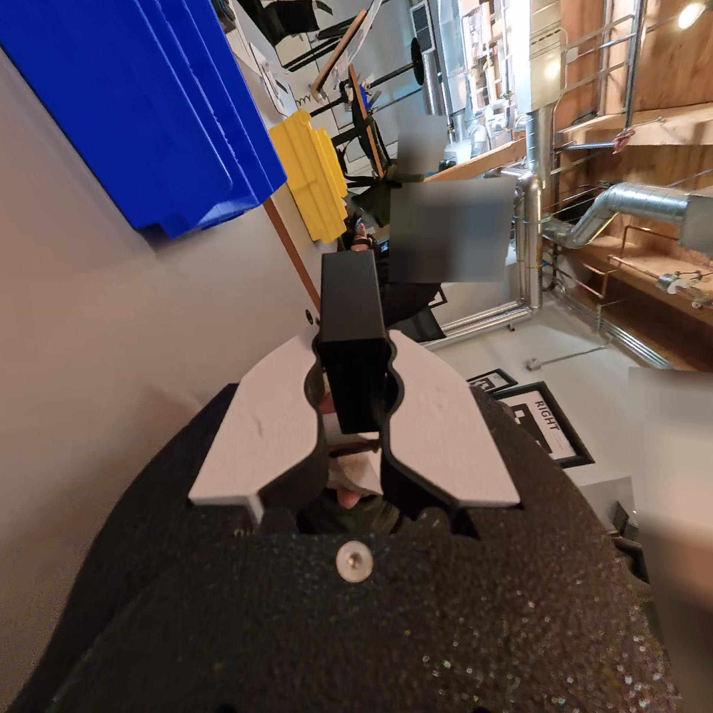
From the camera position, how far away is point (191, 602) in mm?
44

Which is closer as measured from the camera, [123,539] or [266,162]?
[123,539]

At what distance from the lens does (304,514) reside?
1.147 feet

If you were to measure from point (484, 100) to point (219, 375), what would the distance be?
606.8cm

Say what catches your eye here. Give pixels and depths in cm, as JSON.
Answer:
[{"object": "black switch", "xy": [349, 308], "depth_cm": 11.6}, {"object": "yellow bin", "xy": [312, 181], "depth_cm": 75.2}]

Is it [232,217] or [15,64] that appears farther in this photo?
[232,217]

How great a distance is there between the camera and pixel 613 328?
310.2 cm

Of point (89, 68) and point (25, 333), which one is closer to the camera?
point (25, 333)

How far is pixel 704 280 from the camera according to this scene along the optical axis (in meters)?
2.390

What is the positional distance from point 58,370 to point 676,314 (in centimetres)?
430.0

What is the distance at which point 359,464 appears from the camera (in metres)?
0.149

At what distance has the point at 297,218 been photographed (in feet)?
2.500

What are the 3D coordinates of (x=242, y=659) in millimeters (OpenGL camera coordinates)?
(-15, -40, -40)

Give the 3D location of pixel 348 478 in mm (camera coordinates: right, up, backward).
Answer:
(-4, -59, -146)

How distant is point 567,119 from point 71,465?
4.803 meters

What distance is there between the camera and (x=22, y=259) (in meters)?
0.171

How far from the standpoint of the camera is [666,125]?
2158 millimetres

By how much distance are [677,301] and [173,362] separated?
3.645m
